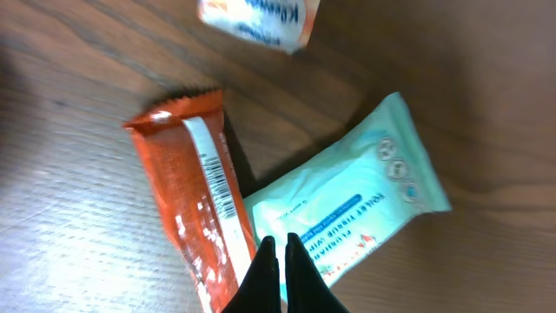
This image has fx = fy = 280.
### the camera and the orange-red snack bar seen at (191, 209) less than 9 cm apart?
No.

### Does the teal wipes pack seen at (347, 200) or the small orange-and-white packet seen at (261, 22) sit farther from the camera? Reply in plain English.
It would be the teal wipes pack.

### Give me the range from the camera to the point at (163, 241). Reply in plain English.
It's roughly 16.3 cm from the lens.

